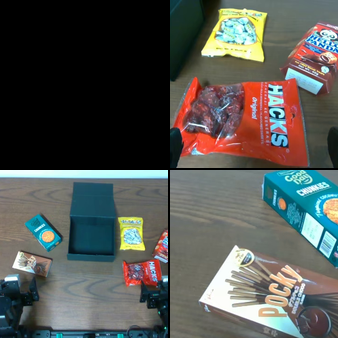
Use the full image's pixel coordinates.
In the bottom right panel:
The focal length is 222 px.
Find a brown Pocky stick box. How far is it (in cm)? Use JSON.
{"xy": [285, 311], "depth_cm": 20.2}
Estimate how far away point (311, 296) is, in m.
0.214
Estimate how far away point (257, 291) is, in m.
0.211
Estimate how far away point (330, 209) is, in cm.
27.2
